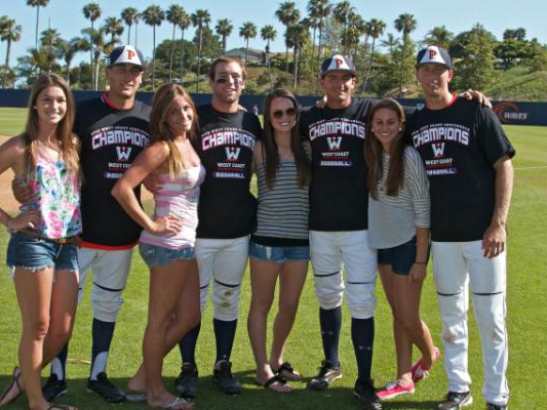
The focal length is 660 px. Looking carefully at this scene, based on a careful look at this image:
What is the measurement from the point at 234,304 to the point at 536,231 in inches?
272

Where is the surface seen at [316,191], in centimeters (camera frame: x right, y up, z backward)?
(30, 10, -466)

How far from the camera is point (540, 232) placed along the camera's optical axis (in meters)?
10.1

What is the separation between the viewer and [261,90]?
79111 millimetres

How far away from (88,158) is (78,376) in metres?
1.65

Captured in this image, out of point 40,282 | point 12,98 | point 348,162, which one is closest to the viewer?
point 40,282

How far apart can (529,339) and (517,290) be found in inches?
59.8

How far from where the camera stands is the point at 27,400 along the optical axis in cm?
437

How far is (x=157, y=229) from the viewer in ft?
13.6

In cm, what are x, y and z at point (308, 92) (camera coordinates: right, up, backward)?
(377, 1216, -7126)

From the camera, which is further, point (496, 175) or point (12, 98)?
point (12, 98)

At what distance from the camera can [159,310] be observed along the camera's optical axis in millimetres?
4336

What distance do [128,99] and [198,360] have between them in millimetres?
2110

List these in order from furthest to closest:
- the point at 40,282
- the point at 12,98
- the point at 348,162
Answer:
the point at 12,98, the point at 348,162, the point at 40,282

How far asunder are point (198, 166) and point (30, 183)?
3.52ft

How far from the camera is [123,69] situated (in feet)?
14.8

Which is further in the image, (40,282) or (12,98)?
(12,98)

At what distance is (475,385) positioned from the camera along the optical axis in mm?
4751

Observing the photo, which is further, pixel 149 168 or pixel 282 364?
pixel 282 364

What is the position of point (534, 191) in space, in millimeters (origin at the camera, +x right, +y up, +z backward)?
(5601, 298, -14234)

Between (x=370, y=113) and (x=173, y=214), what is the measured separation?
1.51m

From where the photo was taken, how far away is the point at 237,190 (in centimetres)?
465

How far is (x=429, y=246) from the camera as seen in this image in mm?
4475
